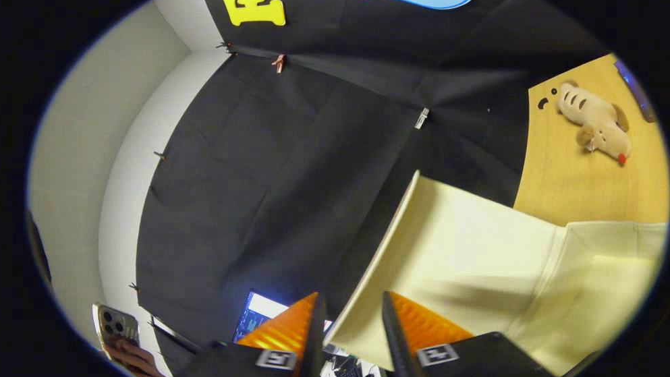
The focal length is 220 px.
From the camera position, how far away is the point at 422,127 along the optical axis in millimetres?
850

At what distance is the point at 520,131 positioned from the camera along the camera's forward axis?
641 millimetres

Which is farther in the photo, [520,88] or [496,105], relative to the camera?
[496,105]

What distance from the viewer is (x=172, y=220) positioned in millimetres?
845

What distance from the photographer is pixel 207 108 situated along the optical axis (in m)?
0.950

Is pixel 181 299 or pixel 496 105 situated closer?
pixel 496 105

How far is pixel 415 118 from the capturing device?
0.862 meters

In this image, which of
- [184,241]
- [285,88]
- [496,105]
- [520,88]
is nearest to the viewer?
[520,88]

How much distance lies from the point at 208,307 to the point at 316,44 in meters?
1.458

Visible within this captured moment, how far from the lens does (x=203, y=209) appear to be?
0.856 meters

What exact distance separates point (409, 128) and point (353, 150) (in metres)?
0.264

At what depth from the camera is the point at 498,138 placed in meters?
0.739

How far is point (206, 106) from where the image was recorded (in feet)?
3.129

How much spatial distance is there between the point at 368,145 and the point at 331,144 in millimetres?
146

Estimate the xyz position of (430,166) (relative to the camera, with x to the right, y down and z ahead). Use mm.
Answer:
(379, -104, 822)

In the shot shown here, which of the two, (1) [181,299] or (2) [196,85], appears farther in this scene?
(2) [196,85]

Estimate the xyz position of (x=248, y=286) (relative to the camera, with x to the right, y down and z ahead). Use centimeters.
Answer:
(-37.4, 46.0, 79.6)

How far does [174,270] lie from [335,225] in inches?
33.41

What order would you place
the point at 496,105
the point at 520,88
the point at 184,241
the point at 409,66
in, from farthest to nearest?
the point at 184,241, the point at 409,66, the point at 496,105, the point at 520,88

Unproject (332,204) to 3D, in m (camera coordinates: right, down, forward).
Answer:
(-0.008, 0.070, 0.841)

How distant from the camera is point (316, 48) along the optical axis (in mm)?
827

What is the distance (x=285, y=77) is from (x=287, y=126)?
13.13 inches

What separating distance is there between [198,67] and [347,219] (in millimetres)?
1598
